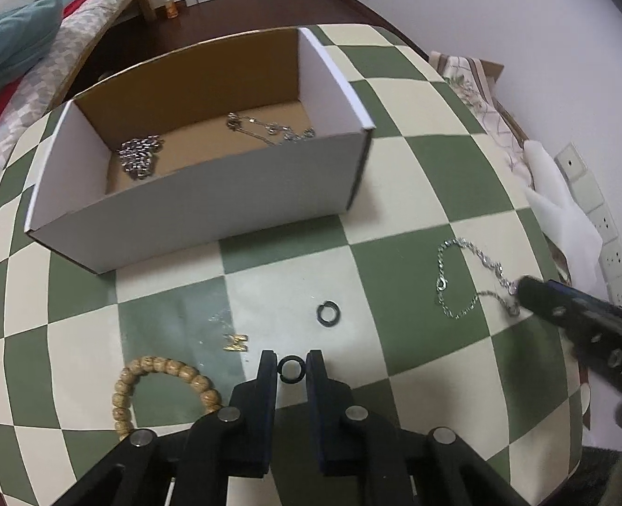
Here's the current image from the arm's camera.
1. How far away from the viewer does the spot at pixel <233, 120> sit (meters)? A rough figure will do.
0.20
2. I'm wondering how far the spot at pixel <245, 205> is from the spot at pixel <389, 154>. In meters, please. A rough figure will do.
0.12
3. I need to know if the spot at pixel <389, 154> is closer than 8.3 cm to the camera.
no
